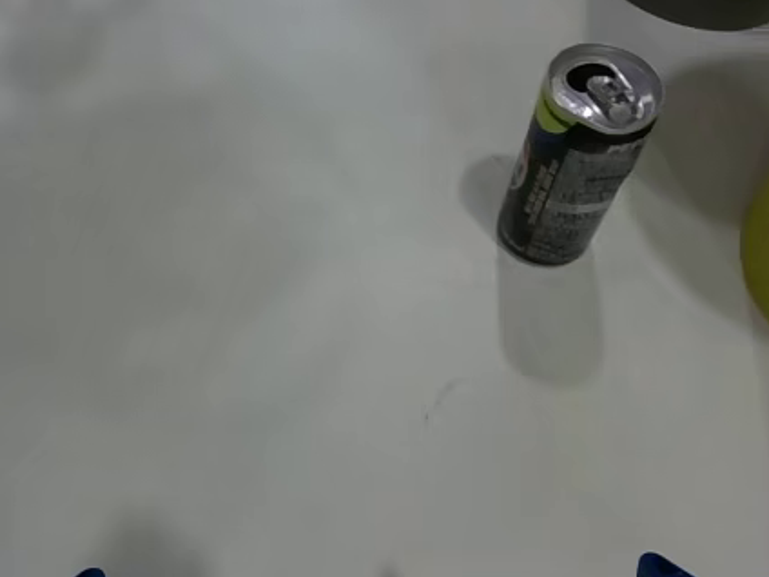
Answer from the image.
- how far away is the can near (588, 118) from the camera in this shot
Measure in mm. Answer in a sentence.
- The camera sees the can near (588, 118) at a depth of 296 millimetres.
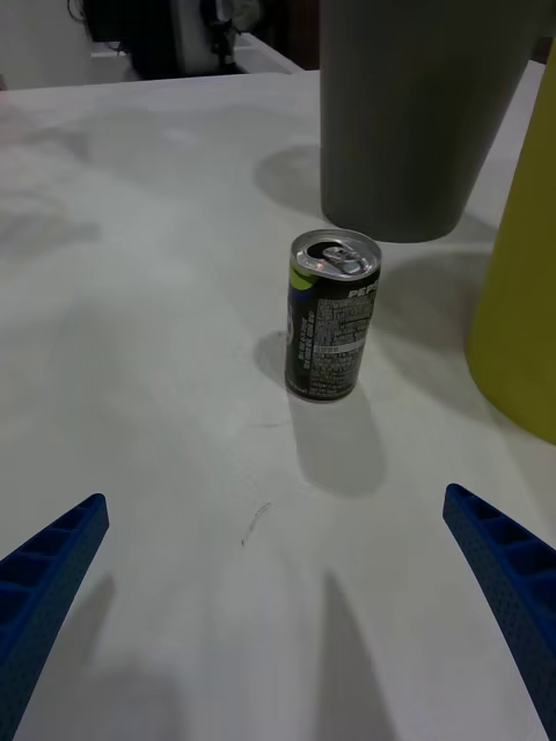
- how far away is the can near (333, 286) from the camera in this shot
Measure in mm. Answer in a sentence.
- The camera sees the can near (333, 286) at a depth of 243 millimetres.
